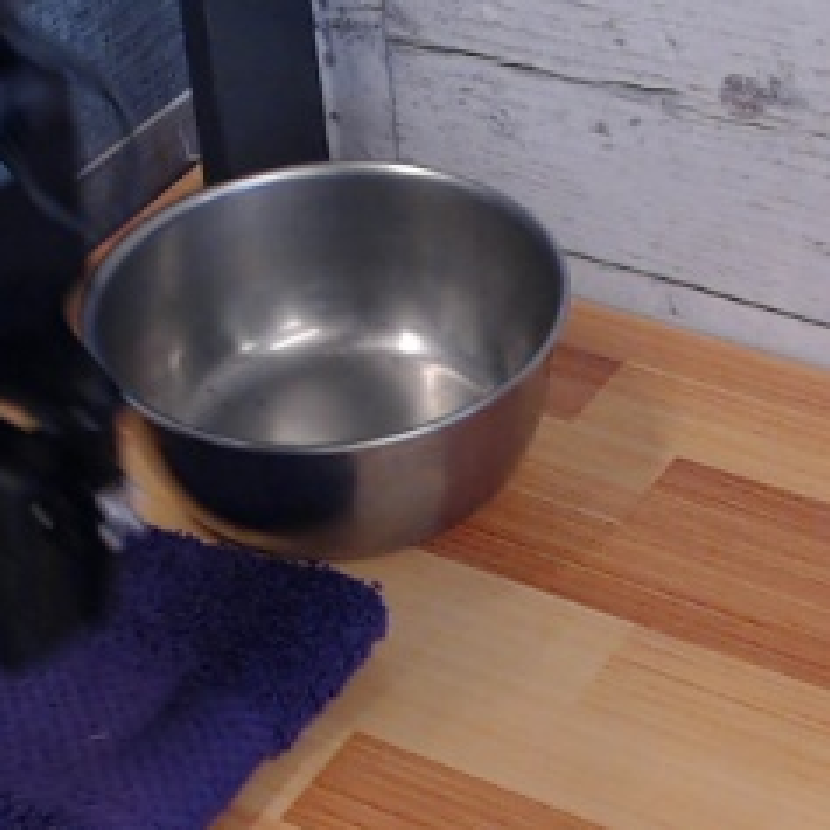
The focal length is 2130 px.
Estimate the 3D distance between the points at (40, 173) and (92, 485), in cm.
6.0
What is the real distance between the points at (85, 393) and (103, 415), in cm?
0.6
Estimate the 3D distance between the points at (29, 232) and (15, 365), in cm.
2.9
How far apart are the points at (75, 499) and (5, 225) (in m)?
0.053
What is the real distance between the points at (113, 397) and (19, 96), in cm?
5.8
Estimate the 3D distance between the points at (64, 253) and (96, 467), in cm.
4.9
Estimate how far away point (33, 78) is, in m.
0.397
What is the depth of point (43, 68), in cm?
40.2
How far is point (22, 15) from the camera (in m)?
0.390
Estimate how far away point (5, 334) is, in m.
0.408
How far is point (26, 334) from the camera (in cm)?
40.9
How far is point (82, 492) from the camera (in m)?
0.401
